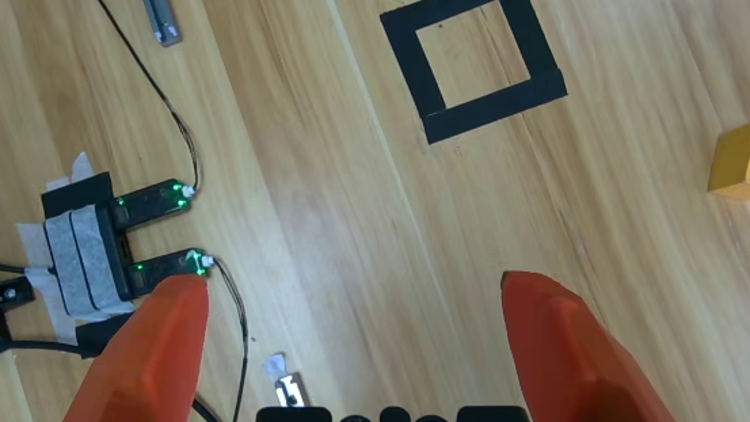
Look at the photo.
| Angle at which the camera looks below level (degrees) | 83 |
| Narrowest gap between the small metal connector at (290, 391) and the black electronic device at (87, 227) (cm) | 8 |
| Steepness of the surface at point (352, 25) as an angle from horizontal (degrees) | 0 |
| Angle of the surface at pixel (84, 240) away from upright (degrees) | 89 |
